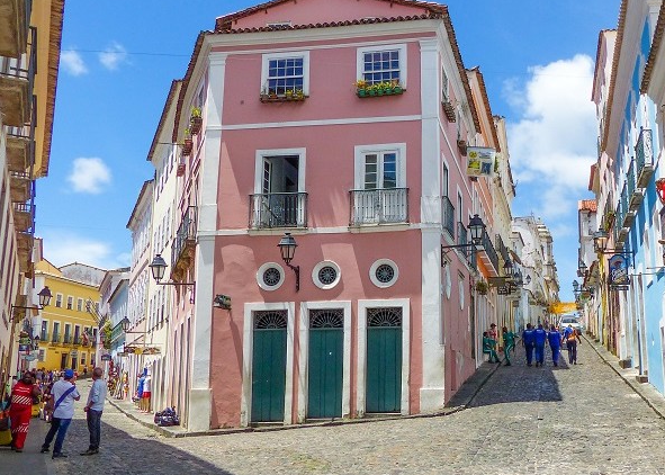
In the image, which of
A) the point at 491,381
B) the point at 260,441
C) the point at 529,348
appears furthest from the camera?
the point at 529,348

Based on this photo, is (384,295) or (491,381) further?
(491,381)

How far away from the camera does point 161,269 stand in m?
20.6

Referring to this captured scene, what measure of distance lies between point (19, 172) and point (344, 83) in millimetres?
8096

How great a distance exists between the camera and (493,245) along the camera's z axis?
3245 centimetres

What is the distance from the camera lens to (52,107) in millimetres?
21346

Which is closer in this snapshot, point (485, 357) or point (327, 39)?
point (327, 39)

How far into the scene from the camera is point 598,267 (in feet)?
135

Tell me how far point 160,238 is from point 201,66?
13.3 meters

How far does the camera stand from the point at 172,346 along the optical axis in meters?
25.9

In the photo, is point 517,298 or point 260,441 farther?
point 517,298

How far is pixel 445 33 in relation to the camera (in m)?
20.4

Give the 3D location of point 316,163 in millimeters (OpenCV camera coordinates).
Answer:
(-392, -1835, 20177)

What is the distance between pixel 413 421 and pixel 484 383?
19.7ft

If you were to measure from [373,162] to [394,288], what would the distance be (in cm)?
322

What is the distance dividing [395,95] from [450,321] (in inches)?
234

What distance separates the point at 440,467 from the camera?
37.0ft

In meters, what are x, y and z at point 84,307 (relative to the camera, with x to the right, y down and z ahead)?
(-24.17, 6.86, 79.32)

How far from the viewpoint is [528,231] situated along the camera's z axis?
77.6m

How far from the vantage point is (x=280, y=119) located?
2064cm

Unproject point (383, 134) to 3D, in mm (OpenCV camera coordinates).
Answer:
(1248, -2537, 19963)

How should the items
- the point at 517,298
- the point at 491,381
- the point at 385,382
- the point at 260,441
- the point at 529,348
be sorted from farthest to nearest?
the point at 517,298 → the point at 529,348 → the point at 491,381 → the point at 385,382 → the point at 260,441

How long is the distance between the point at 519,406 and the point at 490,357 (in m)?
12.2
